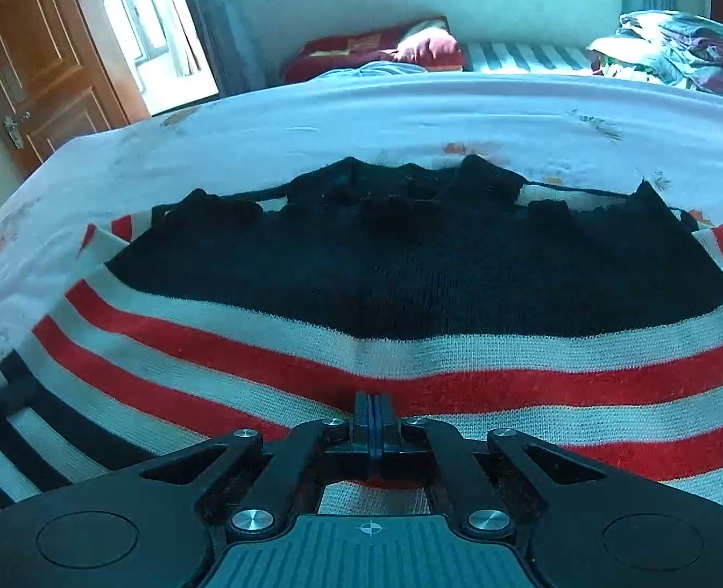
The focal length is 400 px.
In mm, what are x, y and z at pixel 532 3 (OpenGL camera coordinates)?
(690, 1207, -1224)

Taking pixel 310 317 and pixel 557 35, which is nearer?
pixel 310 317

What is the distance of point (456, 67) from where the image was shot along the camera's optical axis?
112.9cm

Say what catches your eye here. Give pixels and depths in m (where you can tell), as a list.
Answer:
- small knitted sweater (398,280): 0.195 m
- white floral bedsheet (318,113): 0.379 m
- wooden door (33,54)

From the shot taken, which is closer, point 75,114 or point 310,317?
point 310,317

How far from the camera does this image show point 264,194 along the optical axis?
0.933 ft

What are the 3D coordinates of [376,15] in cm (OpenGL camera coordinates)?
(5.7, 118.7, -141.2)

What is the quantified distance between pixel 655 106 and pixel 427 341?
35.6cm

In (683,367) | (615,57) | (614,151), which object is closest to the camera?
(683,367)

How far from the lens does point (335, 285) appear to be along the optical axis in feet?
0.65

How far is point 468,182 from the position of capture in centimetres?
23.9

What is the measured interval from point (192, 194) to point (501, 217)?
0.728 ft

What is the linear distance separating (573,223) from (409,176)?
114mm

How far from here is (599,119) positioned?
0.28m

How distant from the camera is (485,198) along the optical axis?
0.23 meters

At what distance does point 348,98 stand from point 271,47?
1.55 m

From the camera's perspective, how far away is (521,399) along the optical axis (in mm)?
138

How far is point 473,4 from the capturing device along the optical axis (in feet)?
4.26
